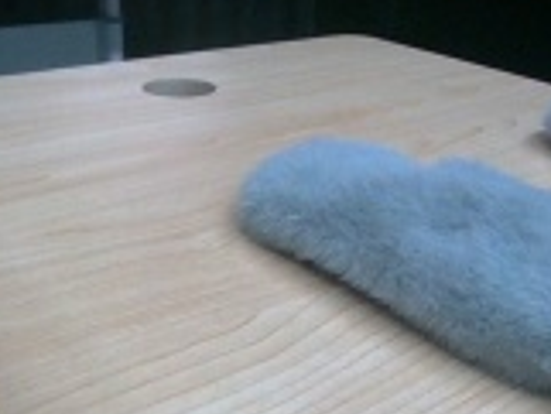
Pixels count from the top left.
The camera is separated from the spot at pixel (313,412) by 0.205 m.
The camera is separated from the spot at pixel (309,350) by 0.233 m.
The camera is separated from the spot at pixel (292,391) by 0.213 m.
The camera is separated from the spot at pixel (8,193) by 0.333 m.
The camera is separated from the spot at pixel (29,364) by 0.218 m.
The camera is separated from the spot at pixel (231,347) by 0.232 m.
